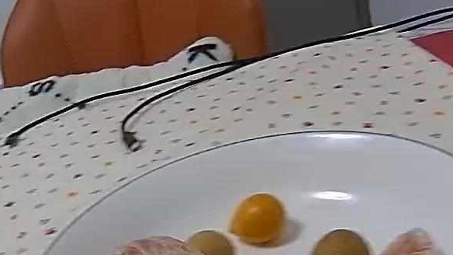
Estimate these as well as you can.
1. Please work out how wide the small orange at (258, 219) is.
1.0 inches
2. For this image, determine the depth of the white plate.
10.7 inches
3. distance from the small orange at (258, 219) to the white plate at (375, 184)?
2.4 inches
